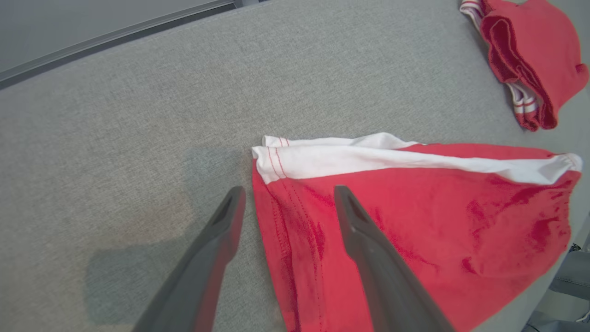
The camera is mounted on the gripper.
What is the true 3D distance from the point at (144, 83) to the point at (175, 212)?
I'd say 0.091 m.
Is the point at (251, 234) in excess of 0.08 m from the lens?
yes
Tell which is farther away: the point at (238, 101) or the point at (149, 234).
It would be the point at (238, 101).
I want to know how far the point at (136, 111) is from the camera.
0.148 m.
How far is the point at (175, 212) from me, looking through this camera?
About 0.150 m.
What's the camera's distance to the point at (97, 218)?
Estimated at 0.135 m.
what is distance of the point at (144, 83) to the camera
The camera is 0.152 m from the point at (144, 83).
